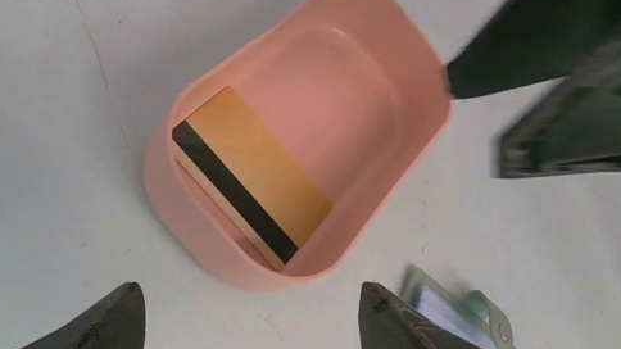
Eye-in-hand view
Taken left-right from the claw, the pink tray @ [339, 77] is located 5.2 cm right.
